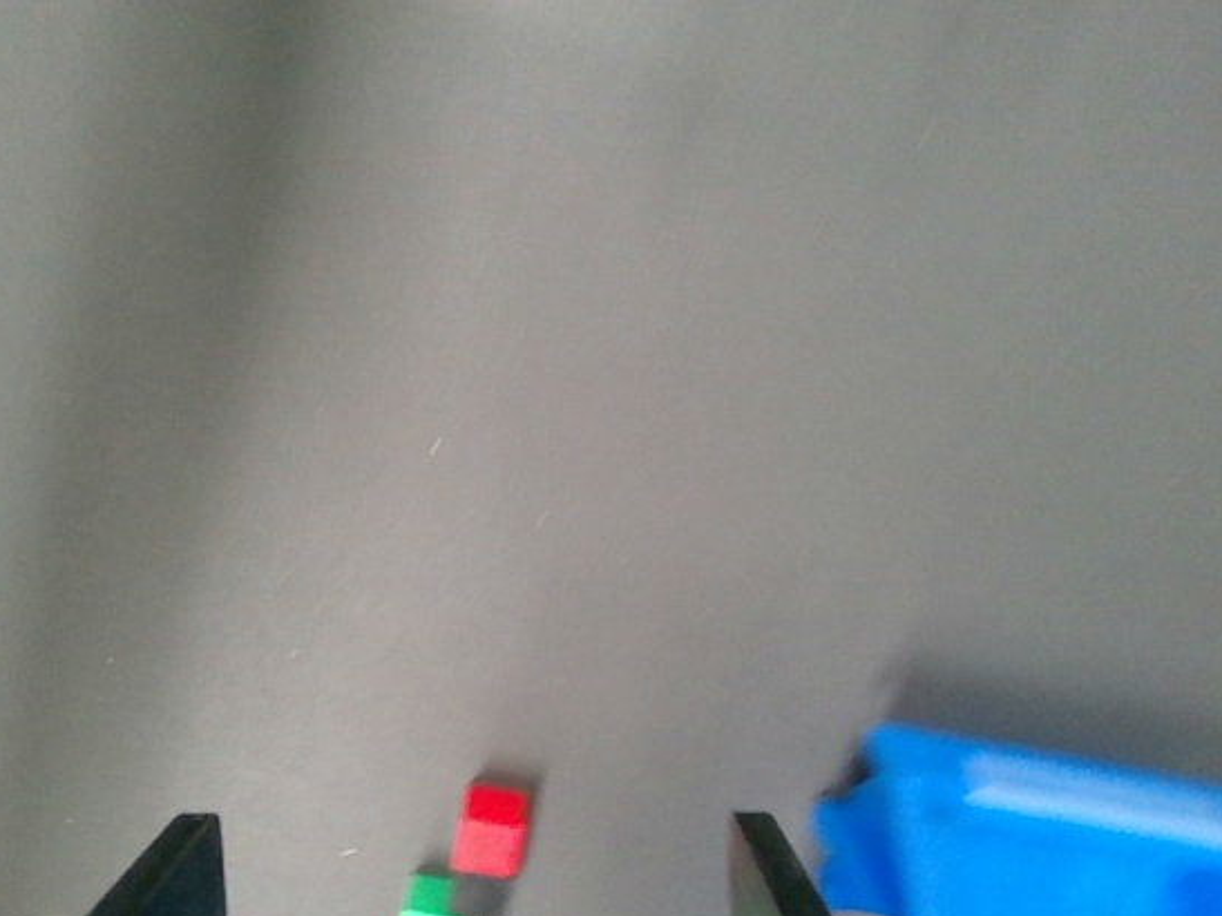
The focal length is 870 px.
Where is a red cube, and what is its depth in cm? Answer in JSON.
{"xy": [492, 836], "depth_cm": 49.3}
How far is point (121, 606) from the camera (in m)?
0.480
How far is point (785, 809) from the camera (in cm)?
51.6
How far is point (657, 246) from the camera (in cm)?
43.4
